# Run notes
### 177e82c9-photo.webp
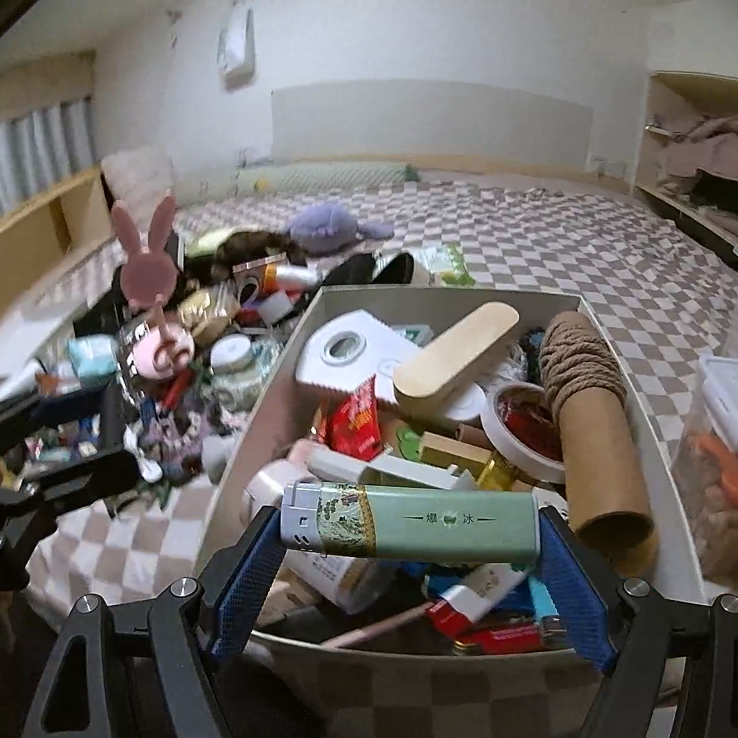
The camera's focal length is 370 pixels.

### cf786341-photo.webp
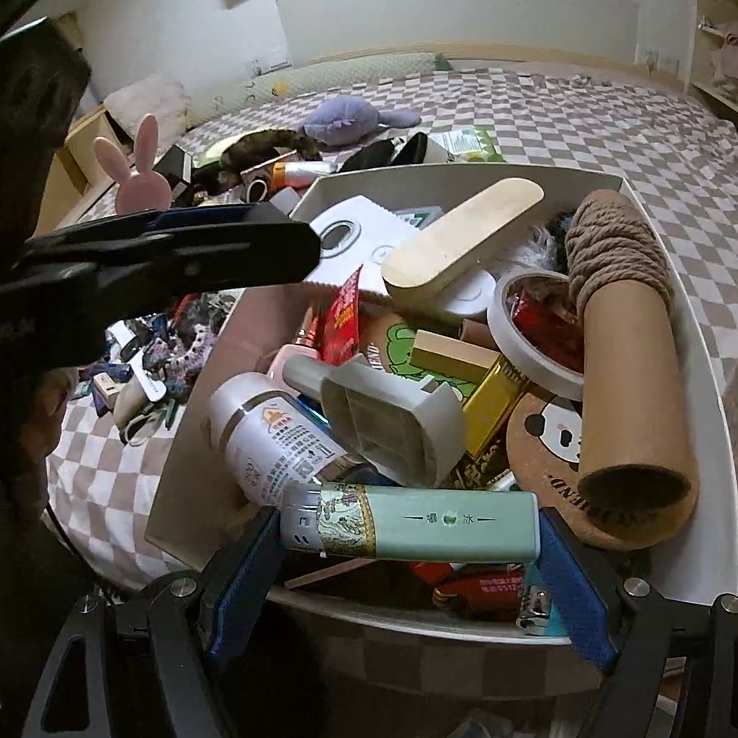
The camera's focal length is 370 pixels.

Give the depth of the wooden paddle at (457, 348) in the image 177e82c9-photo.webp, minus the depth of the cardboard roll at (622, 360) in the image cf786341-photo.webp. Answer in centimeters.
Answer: 14.0 centimeters
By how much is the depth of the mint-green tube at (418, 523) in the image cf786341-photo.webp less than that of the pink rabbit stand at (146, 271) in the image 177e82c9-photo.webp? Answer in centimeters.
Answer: 21.5 centimeters
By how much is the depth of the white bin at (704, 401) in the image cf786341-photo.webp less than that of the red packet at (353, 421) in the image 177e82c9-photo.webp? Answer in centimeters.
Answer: 11.2 centimeters
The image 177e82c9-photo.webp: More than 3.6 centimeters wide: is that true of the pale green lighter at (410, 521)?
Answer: No
